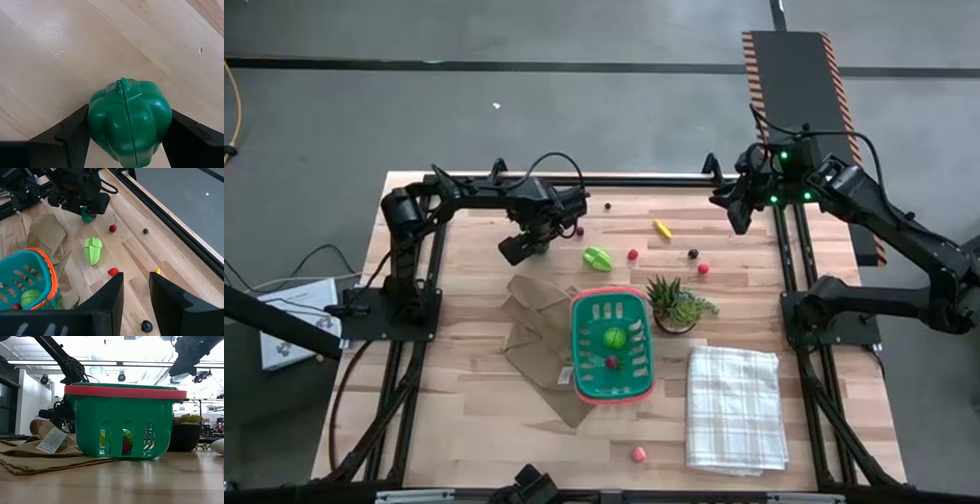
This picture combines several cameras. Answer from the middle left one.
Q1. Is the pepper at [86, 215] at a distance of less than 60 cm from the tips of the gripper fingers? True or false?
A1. True

